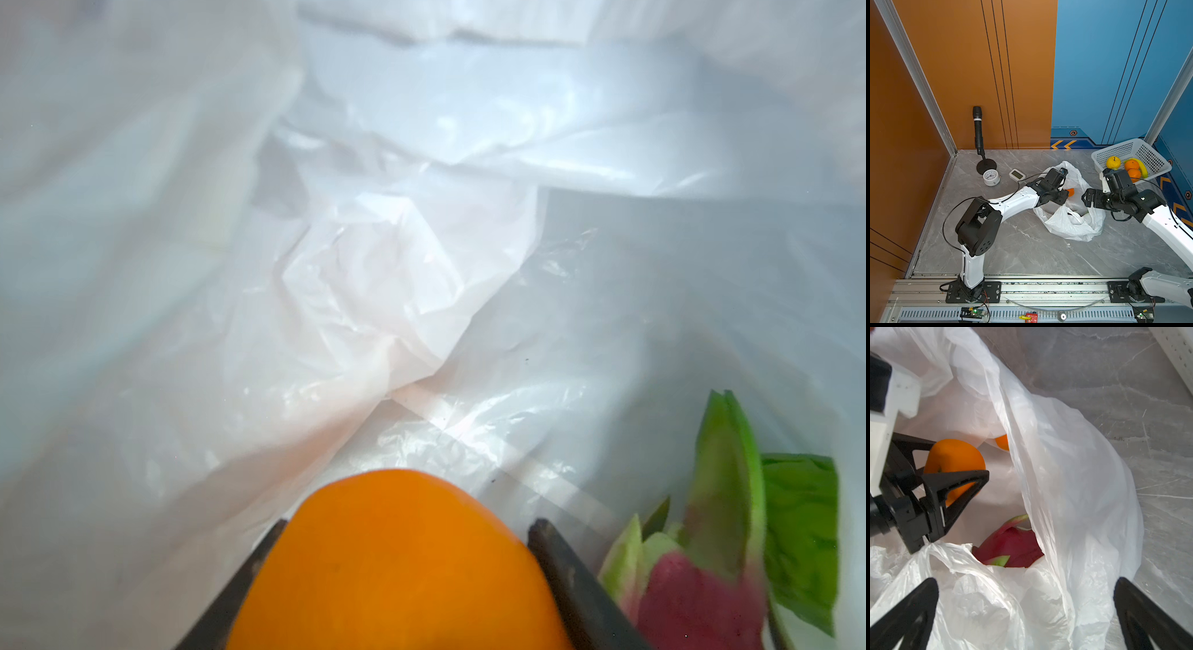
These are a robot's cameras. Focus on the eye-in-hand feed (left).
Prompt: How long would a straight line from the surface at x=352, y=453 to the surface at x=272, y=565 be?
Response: 11.5 centimeters

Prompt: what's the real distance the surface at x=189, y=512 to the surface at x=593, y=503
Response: 19.0 centimeters

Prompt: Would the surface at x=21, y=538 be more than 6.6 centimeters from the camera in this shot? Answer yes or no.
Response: Yes

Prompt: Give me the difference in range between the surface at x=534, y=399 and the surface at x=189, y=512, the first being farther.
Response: 3.8 centimeters

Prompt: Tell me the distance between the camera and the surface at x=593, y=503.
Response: 19.7 centimeters

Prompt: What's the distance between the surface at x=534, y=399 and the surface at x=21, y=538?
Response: 23.4 centimeters

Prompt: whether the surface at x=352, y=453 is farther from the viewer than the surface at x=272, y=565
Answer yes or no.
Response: Yes

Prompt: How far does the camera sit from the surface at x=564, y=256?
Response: 22.4 centimeters

